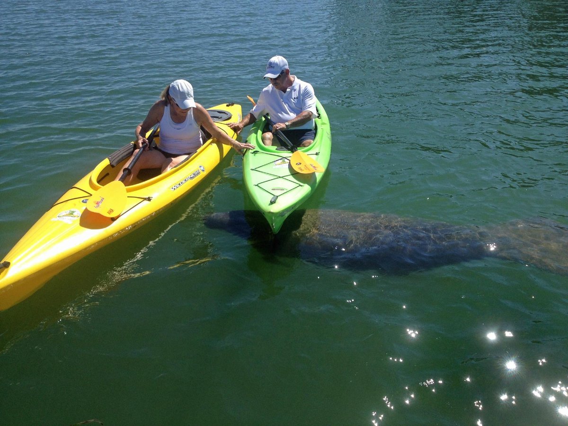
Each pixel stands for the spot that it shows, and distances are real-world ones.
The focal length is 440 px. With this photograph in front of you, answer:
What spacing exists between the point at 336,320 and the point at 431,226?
7.04 feet

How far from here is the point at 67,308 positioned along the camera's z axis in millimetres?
4527

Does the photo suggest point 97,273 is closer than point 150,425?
No

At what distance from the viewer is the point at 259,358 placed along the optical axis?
3893 millimetres

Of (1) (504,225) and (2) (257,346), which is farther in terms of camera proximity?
(1) (504,225)

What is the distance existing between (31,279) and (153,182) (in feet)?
6.59

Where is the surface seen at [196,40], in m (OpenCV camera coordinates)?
(-2.86, -5.60, 14.30)

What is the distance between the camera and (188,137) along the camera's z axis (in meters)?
6.68

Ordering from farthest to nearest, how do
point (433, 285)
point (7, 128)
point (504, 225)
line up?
point (7, 128), point (504, 225), point (433, 285)

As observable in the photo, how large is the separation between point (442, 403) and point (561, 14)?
697 inches

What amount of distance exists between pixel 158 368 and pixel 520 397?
3017 mm

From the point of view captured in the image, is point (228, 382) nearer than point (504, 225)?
Yes

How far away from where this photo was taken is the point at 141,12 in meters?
17.6

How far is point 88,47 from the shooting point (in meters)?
13.1

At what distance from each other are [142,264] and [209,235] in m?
0.95

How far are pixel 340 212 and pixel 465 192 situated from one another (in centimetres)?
196

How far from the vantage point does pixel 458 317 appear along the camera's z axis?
432cm

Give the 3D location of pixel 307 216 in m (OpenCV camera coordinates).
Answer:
(0.33, 0.04, 5.97)

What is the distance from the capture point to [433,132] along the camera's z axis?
8219mm

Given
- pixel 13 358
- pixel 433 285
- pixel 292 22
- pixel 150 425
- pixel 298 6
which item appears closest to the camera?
pixel 150 425

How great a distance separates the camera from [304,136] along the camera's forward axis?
705cm

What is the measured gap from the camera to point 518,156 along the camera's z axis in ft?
24.0

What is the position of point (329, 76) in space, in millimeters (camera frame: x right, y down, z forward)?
(1172, -3541, 11383)
